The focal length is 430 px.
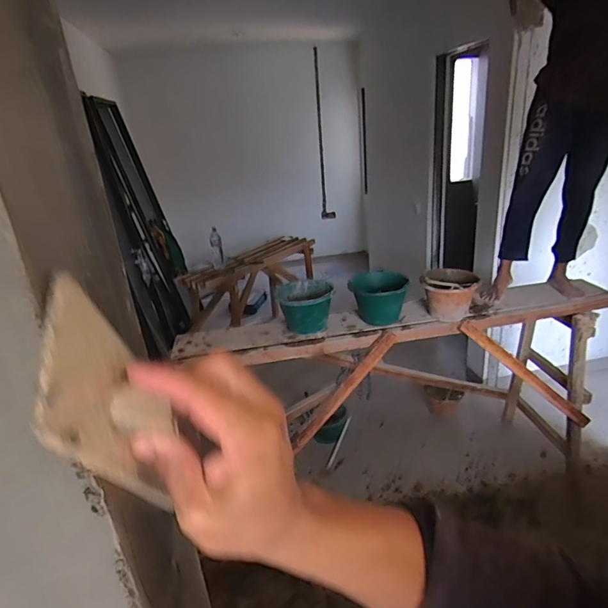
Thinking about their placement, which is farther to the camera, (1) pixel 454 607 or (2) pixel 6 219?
(1) pixel 454 607

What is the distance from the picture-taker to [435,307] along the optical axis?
74.53 inches

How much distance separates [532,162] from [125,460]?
6.793ft

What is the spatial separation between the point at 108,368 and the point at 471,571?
265mm

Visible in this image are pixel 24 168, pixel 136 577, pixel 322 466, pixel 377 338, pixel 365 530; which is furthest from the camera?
pixel 322 466

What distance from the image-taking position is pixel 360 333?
1.91 m

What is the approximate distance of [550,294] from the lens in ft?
6.80

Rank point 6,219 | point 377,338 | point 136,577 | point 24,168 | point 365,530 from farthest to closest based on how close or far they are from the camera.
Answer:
point 377,338 > point 365,530 > point 136,577 > point 24,168 > point 6,219

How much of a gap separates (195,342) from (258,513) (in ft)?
5.60

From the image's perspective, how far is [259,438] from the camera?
0.764 feet

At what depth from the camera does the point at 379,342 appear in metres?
1.83

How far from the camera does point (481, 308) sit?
1969 millimetres

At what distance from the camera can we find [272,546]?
25.2 centimetres

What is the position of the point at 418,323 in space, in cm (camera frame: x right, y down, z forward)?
(50.0, 8.5, 186.8)

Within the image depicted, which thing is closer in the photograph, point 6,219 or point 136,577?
point 6,219

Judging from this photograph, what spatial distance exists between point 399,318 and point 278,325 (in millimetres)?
552

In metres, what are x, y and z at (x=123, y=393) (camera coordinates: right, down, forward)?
(-0.097, 0.048, 0.229)

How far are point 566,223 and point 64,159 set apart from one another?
238.7 centimetres

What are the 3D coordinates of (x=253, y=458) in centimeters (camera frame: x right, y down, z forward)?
(-2.7, 8.4, 23.3)

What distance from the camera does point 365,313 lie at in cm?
192.7

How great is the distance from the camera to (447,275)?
6.483ft

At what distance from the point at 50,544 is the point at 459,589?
0.813 feet

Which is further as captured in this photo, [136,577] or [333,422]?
[333,422]
